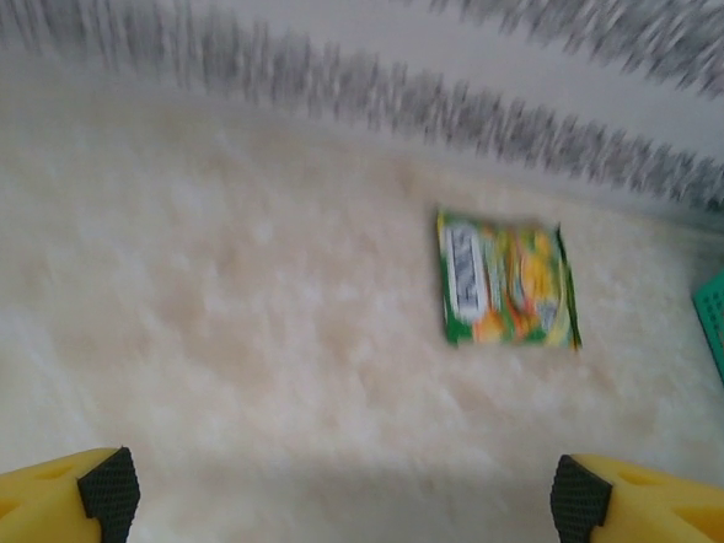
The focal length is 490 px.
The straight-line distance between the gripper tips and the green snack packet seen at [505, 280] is 15.8in.
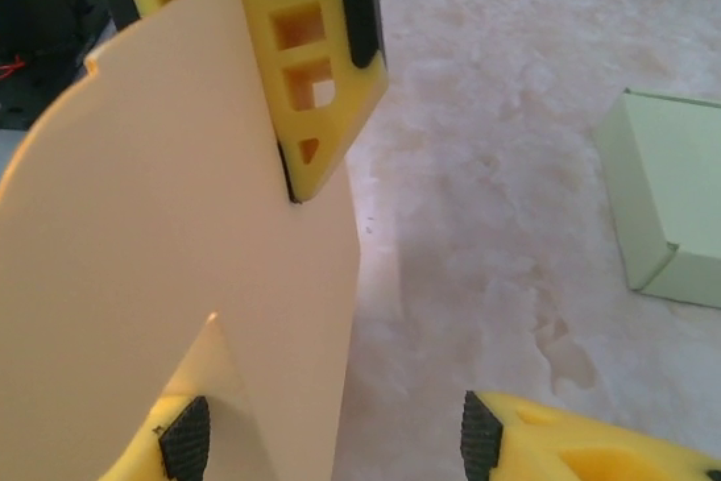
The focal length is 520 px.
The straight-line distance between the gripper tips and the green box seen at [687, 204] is 11.2in.
